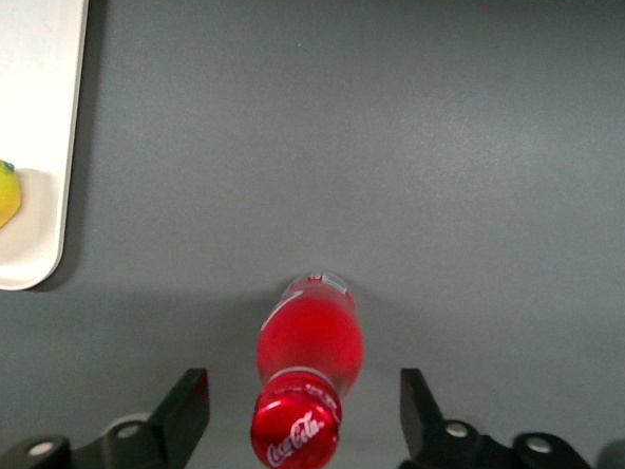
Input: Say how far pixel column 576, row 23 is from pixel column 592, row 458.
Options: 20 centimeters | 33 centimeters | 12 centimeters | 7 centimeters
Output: 33 centimeters
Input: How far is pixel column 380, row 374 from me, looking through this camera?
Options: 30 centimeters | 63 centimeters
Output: 30 centimeters
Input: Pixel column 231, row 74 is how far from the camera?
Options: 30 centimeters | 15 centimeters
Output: 30 centimeters
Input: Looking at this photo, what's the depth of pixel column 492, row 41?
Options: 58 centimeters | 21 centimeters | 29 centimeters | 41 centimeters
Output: 29 centimeters
